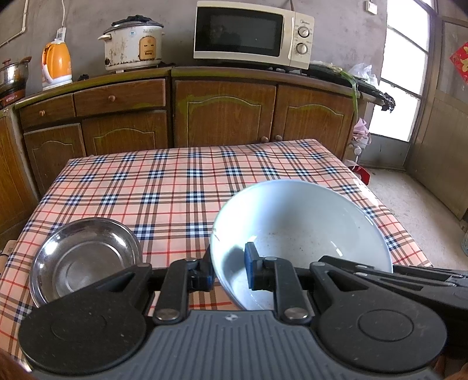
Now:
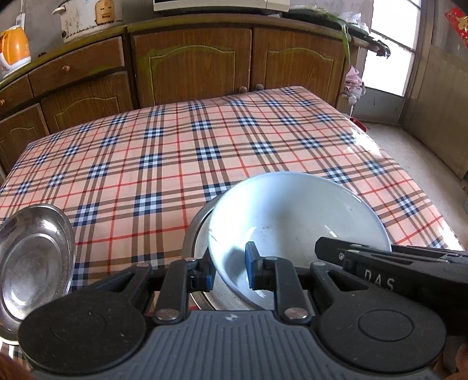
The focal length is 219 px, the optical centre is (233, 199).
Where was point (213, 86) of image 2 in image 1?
[240, 134]
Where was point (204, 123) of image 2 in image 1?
[235, 170]
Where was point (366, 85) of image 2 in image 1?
[373, 133]
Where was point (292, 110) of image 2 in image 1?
[305, 162]
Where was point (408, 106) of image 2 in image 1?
[413, 151]
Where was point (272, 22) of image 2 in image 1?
[294, 81]
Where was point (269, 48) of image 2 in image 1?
[290, 104]
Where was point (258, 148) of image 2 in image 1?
hidden
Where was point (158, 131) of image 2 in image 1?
[196, 171]
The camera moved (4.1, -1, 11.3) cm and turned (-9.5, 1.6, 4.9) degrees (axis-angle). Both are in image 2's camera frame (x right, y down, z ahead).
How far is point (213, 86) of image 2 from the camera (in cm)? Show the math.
Same point in image 1: (240, 134)
Lens distortion: too large to triangulate
Depth by eye ≈ 64.2 cm
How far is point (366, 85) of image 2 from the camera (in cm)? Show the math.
Same point in image 1: (373, 133)
Lens distortion: too large to triangulate
Depth by eye ≈ 139.3 cm
